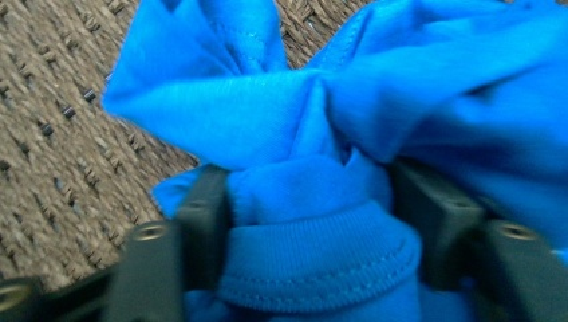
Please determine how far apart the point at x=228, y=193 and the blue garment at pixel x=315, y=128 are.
1.3 in.
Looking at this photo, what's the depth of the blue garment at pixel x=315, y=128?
3.5 in.
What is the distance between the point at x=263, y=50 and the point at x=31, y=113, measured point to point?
3.9 in.
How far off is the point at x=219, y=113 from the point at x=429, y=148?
2.6 in.
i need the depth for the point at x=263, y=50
3.8 in.
